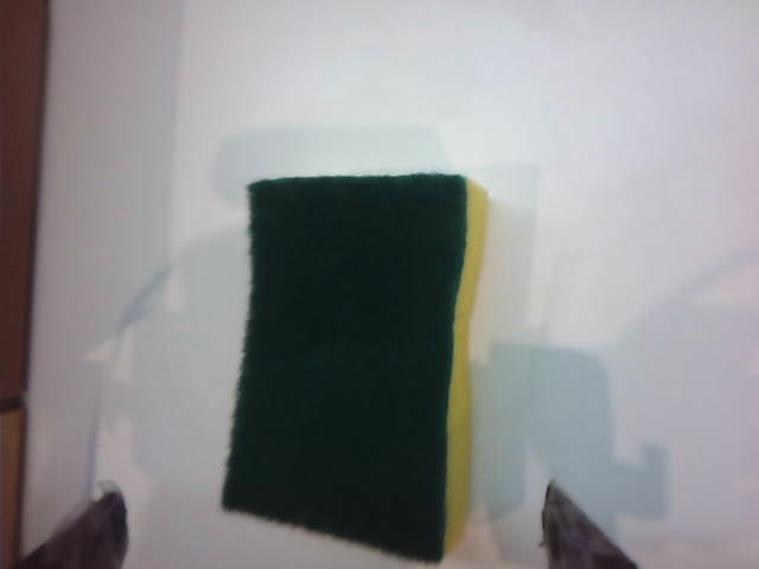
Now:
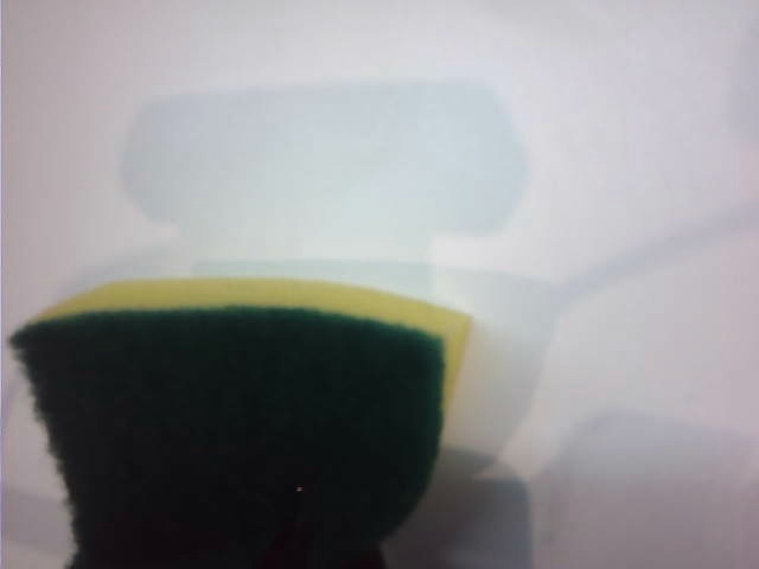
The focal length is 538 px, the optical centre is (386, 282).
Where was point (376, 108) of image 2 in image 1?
[470, 76]
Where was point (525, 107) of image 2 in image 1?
[559, 76]
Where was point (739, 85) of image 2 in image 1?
[676, 66]
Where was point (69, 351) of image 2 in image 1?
[302, 199]
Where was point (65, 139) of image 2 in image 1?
[264, 93]
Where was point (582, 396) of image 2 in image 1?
[583, 237]
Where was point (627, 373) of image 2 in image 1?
[608, 223]
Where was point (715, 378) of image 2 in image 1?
[655, 223]
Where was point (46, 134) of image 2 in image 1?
[250, 89]
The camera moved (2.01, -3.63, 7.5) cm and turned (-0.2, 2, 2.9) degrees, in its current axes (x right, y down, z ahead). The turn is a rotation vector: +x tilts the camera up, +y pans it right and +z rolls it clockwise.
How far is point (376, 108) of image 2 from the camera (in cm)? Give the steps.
In image 1: (470, 76)
Lens distortion: small
Without the rotation = (470, 76) rotated by (0.2, -2, -2.9) degrees = (440, 71)
Disparity in x = 440 - 376 = 64 px
Pixels from centre = 440 - 386 = 54 px
Depth = (focal length · move right - pixels from centre · move ahead) / disparity = (538 · 2.01 - 54 · 7.5) / 64 = (1081.38 - 405) / 64 = 676.38 / 64 = 10.6 cm
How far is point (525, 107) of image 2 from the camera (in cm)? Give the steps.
In image 1: (559, 76)
Lens distortion: small
Without the rotation = (559, 76) rotated by (0.2, -2, -2.9) degrees = (528, 68)
Disparity in y = 68 - 107 = -39 px
Pixels from centre = 68 - 282 = -214 px
Depth = (focal length · move down - pixels from centre · move ahead) / disparity = (538 · (-3.63) - (-214) · 7.5) / (-39) = (-1952.94 - (-1605)) / (-39) = -347.94 / (-39) = 8.9 cm
